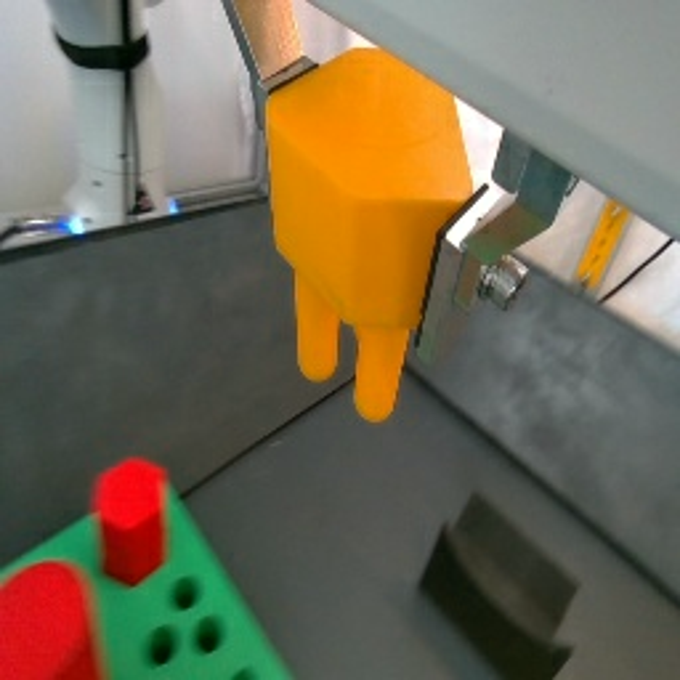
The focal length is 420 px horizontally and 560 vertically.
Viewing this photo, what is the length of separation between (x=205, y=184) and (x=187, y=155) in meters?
0.08

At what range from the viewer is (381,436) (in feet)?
1.79

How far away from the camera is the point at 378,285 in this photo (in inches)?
4.82

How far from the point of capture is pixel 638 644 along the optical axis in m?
0.42

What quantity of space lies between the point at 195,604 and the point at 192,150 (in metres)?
0.84

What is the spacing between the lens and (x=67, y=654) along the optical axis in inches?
7.39

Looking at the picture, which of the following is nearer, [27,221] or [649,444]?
[649,444]

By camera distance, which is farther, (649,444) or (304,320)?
(649,444)

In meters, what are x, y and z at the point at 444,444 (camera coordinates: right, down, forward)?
(0.152, 0.103, 0.561)

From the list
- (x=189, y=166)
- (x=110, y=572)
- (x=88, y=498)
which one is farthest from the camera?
(x=189, y=166)

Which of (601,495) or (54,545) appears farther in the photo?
(601,495)

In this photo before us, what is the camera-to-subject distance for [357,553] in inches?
16.87

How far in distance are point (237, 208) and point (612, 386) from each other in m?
0.51

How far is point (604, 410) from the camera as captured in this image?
1.766ft

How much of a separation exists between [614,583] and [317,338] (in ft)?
1.58

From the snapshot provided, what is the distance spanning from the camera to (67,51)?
18.24 inches

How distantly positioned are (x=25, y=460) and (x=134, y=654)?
15.8cm

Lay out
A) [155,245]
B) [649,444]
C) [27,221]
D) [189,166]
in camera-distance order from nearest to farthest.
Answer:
[155,245] < [649,444] < [27,221] < [189,166]

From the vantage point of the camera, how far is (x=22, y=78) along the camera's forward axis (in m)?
0.69

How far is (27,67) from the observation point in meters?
0.69

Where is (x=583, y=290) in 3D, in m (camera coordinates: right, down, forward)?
(0.386, -0.060, 0.635)

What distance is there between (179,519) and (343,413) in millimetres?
257

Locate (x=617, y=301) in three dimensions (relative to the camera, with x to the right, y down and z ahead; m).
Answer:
(0.444, -0.048, 0.640)
